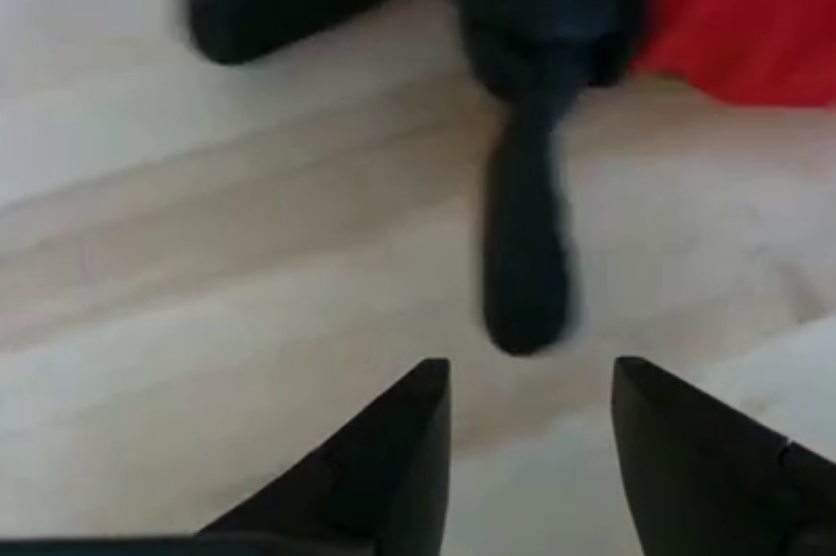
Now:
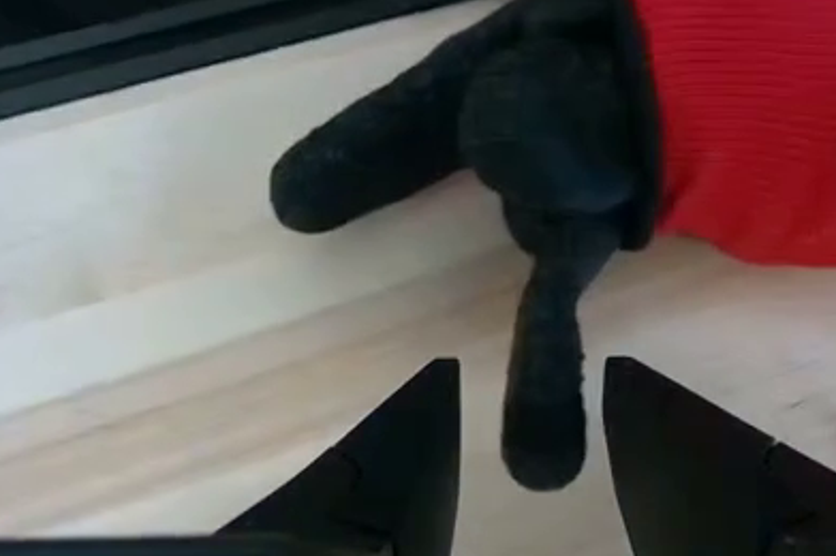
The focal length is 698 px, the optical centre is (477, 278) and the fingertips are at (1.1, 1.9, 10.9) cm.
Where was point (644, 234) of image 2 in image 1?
[617, 69]
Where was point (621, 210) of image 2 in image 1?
[601, 42]
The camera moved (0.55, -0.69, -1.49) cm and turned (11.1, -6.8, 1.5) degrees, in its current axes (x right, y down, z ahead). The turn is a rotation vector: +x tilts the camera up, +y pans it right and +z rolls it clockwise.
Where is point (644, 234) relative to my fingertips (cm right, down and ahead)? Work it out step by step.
Match in image 1: (617, 69)
Lens distortion: small
Without the rotation = (617, 69) rotated by (-11.1, 6.8, -1.5) degrees = (695, 201)
Parallax in x = 695 - 644 = 51 px
Pixels from centre = 695 - 477 = 218 px
Depth = (focal length * move right - pixels from centre * move ahead) / parallax = (698 * 0.55 - 218 * (-1.49)) / 51 = (383.9 - (-324.82)) / 51 = 708.72 / 51 = 13.9 cm
Right of the camera = (x - centre x) * depth / focal length = (644 - 477) * 13.9 / 698 = 3.3 cm
Down from the camera = (y - centre y) * depth / focal length = (234 - 278) * 13.9 / 698 = -0.9 cm
From the fingertips = (right, down, depth) - fingertips = (3.3, -0.9, 13.9) - (1.1, 1.9, 10.9) = (2.2, -2.8, 3.0) cm
Between the fingers? no
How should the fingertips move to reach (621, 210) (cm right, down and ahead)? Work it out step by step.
Match in image 1: (601, 42)
Lens distortion: small
Without the rotation = (601, 42) rotated by (-11.1, 6.8, -1.5) degrees = (677, 177)
Parallax in x = 677 - 621 = 56 px
Pixels from centre = 677 - 477 = 200 px
Depth = (focal length * move right - pixels from centre * move ahead) / parallax = (698 * 0.55 - 200 * (-1.49)) / 56 = (383.9 - (-298)) / 56 = 681.9 / 56 = 12.2 cm
Right of the camera = (x - centre x) * depth / focal length = (621 - 477) * 12.2 / 698 = 2.5 cm
Down from the camera = (y - centre y) * depth / focal length = (210 - 278) * 12.2 / 698 = -1.2 cm
From the fingertips = (right, down, depth) - fingertips = (2.5, -1.2, 12.2) - (1.1, 1.9, 10.9) = (1.4, -3.1, 1.3) cm
Between the fingers? no
